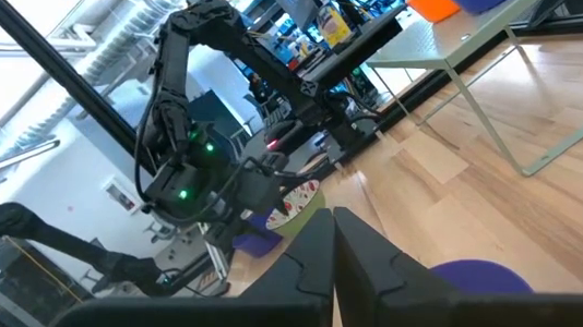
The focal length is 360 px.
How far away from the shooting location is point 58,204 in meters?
4.041

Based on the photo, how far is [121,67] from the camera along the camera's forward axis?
159.49 inches

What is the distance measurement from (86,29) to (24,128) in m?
1.236

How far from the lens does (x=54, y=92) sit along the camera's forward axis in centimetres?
383.3

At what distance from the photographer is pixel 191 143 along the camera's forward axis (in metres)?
0.488

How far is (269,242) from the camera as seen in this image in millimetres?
668

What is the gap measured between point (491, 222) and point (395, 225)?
0.422 ft

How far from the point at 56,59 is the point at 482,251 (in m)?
0.809

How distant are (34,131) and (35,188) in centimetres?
63.0

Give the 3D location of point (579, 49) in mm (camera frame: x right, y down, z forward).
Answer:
(393, -156, 471)

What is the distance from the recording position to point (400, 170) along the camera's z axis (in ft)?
1.840

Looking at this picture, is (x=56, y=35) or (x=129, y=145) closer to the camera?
(x=129, y=145)

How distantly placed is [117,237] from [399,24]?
4.271 m

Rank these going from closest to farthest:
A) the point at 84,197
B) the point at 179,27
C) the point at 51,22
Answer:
the point at 179,27 < the point at 51,22 < the point at 84,197

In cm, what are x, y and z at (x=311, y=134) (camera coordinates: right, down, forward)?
(6.4, -9.1, 111.8)

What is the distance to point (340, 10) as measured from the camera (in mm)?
1487

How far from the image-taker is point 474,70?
664mm

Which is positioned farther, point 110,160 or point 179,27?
point 110,160

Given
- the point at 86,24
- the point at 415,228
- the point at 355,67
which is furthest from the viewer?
the point at 86,24

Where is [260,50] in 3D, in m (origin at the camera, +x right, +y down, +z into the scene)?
(-0.058, -0.213, 0.672)

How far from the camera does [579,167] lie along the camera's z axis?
0.320 meters

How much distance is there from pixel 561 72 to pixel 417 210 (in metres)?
0.270

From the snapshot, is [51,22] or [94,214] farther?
[94,214]
